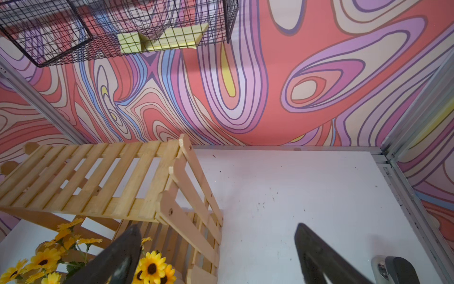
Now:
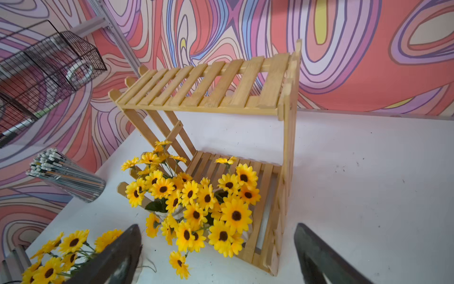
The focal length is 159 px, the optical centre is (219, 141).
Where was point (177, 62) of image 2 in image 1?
[101, 107]
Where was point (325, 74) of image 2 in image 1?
[242, 119]
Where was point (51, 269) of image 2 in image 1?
out of view
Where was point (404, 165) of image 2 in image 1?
[303, 194]
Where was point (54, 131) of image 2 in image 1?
out of view
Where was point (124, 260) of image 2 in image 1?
on the gripper
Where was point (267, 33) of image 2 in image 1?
[187, 86]
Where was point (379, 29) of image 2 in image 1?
[270, 88]
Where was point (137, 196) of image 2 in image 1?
out of view
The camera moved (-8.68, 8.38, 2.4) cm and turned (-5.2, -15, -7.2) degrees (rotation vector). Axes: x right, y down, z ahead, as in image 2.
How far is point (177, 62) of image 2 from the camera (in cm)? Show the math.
Same point in image 1: (101, 107)
Lens distortion: small, but non-square pixels can throw off triangulation
Depth by eye ≈ 67.6 cm
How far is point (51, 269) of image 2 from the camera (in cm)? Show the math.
Same point in image 1: out of view, so can't triangulate
Depth by eye ≈ 25.1 cm
